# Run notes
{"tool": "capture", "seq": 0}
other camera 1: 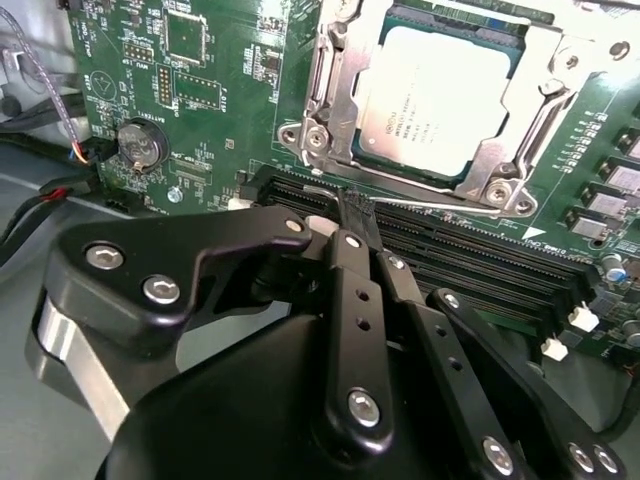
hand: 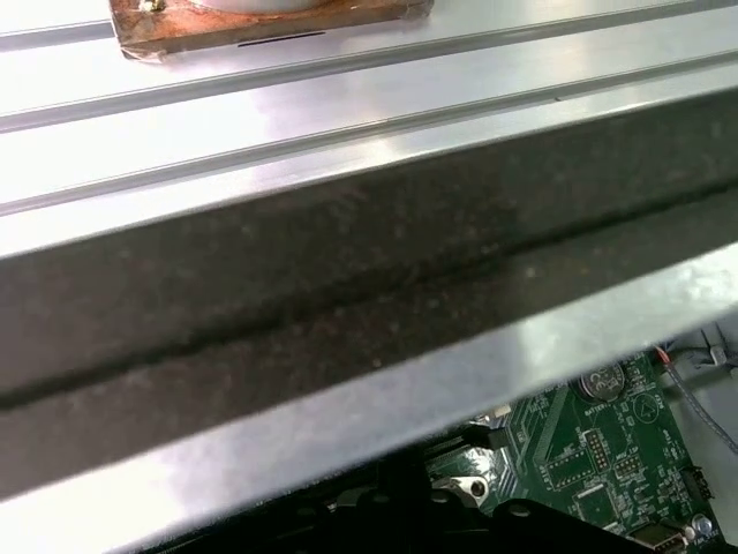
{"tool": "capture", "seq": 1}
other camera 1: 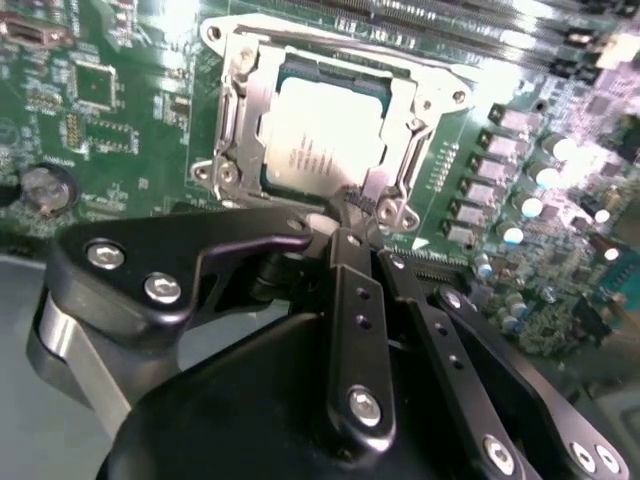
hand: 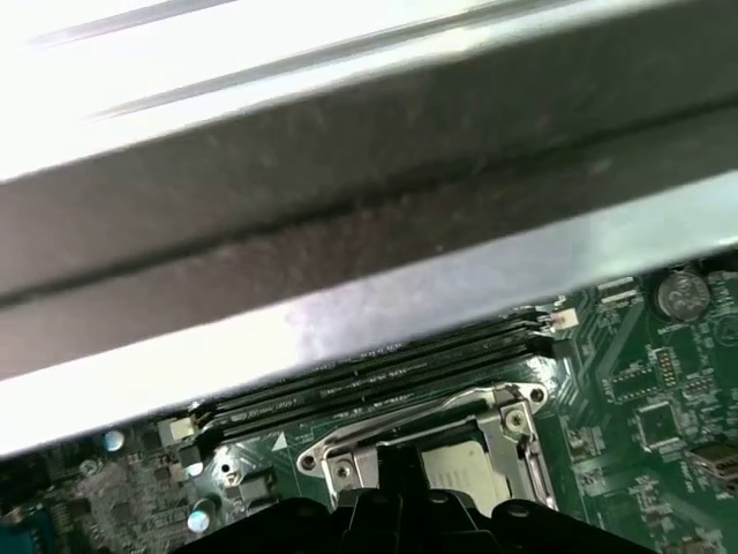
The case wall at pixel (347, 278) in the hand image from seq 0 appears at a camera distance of 0.03 meters.
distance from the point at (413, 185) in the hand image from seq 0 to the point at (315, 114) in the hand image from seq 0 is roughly 0.20 meters
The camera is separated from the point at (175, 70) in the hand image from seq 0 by 0.21 meters.
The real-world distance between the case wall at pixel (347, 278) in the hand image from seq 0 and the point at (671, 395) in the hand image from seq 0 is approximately 0.24 meters.
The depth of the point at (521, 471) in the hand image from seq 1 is 0.17 meters.
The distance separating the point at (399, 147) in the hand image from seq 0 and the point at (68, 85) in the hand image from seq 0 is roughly 0.15 meters.
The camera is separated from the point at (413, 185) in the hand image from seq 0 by 0.03 meters.
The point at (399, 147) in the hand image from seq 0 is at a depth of 0.22 meters.
